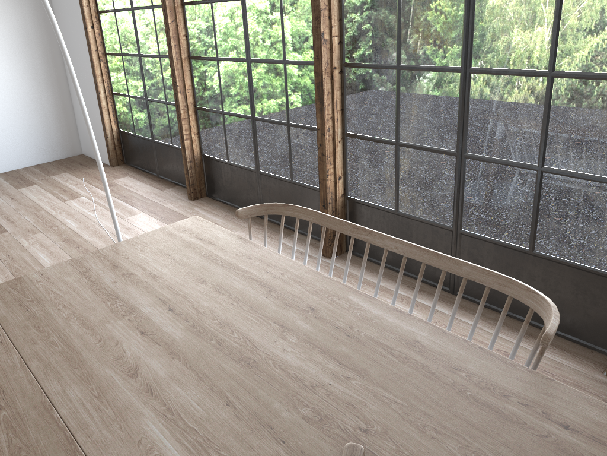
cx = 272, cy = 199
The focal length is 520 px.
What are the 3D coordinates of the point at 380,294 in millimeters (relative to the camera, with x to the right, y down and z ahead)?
(634, 557, 3096)

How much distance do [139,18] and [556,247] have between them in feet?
13.5

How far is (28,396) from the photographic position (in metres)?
1.35

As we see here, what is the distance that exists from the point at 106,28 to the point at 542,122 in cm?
464

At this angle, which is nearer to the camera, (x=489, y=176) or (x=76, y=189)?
(x=489, y=176)

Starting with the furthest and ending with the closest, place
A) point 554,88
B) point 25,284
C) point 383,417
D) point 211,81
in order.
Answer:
point 211,81 → point 554,88 → point 25,284 → point 383,417

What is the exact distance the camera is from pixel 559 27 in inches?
87.1

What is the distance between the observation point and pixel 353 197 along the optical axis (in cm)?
344

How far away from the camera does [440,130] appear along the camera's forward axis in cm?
280

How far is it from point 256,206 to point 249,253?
37 centimetres

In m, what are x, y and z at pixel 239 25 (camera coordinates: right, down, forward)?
(-0.25, -1.28, 3.85)

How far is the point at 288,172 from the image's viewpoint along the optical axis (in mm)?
3891

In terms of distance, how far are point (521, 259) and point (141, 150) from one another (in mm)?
4229

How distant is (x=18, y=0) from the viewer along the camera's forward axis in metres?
5.99

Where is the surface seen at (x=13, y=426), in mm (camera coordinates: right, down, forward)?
(-618, 541, 1252)

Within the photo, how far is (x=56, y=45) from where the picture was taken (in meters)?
6.35

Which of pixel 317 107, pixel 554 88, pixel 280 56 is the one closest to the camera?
pixel 554 88

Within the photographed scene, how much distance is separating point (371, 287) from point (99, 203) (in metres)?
2.92

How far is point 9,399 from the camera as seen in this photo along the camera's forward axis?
4.41 ft

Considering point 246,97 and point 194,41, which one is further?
point 194,41

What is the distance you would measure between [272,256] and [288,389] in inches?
29.0

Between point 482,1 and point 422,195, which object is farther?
point 422,195

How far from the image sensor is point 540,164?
7.97ft
